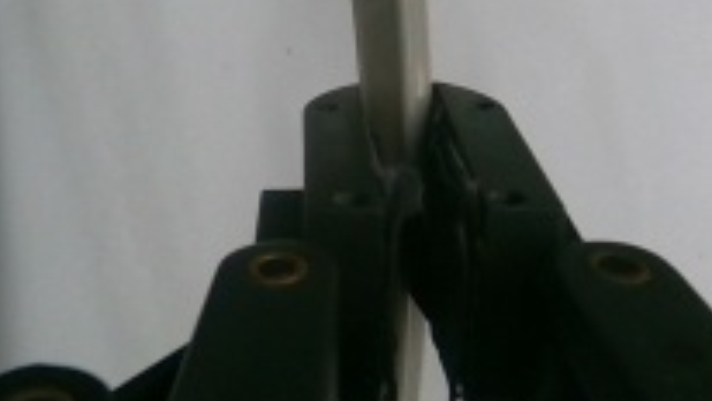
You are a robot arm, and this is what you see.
(1) Which is more close to camera, the spot at pixel (613, 15) or the spot at pixel (271, 178)? Answer in a sentence.
Solution: Between the spot at pixel (271, 178) and the spot at pixel (613, 15), the nearer to the camera turns out to be the spot at pixel (271, 178).
(2) which one closer to camera, the spot at pixel (8, 5) or the spot at pixel (585, 50)? Answer in a sentence.
Solution: For the spot at pixel (8, 5) versus the spot at pixel (585, 50), closer to the camera is the spot at pixel (8, 5).
(3) distance from camera to the spot at pixel (53, 195)? Answer in a sentence.
Solution: The depth of the spot at pixel (53, 195) is 0.23m.
(4) Checking: how far is the spot at pixel (544, 160) from my camera right now? Answer in a sentence.
Solution: The estimated depth of the spot at pixel (544, 160) from the camera is 0.32m.
(5) How far off is the spot at pixel (184, 50) from whoever took this picture? Answer in a sentence.
Solution: Along the camera's viewing axis, the spot at pixel (184, 50) is 0.25m out.
